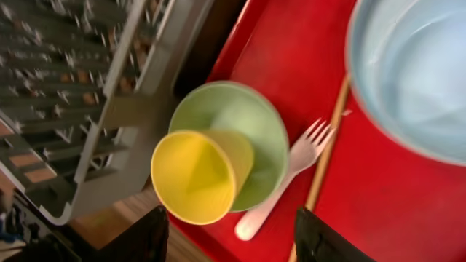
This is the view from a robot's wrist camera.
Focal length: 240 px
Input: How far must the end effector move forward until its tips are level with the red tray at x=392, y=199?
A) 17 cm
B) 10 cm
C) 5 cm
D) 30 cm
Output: B
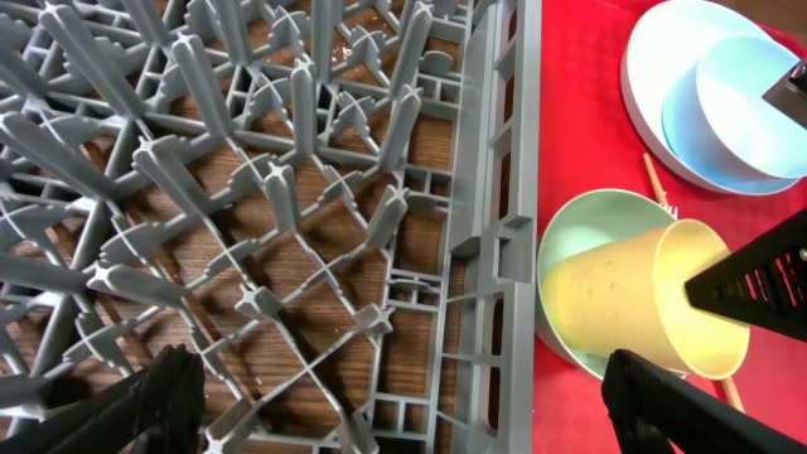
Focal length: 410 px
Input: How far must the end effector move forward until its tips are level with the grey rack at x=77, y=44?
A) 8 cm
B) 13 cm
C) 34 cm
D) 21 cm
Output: B
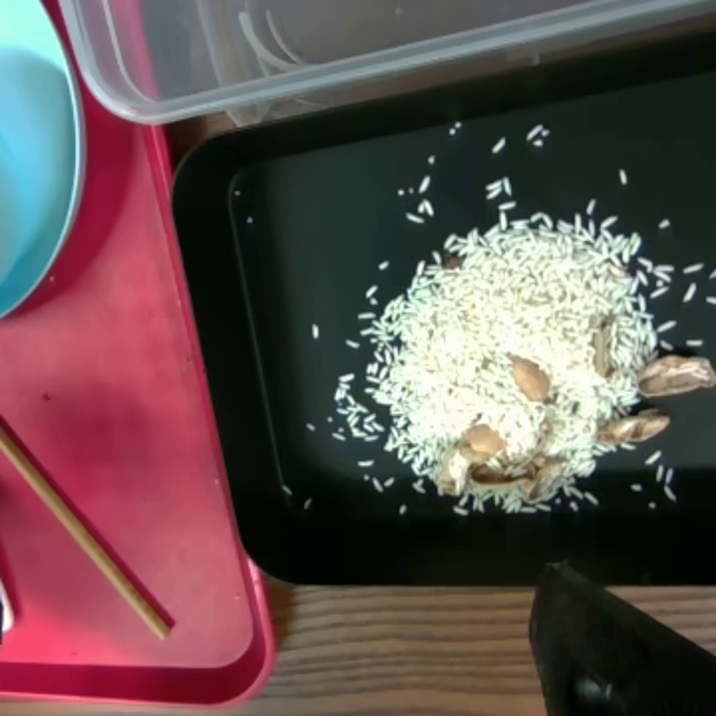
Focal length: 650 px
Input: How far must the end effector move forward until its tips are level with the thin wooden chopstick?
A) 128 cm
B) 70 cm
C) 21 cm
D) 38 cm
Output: C
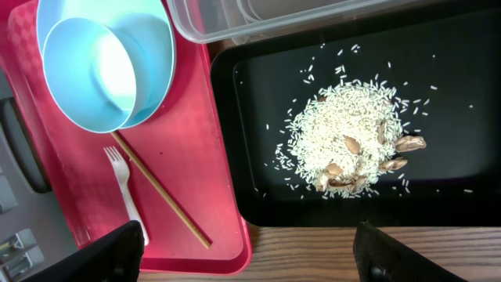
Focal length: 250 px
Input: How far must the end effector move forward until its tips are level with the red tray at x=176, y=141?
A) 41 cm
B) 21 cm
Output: B
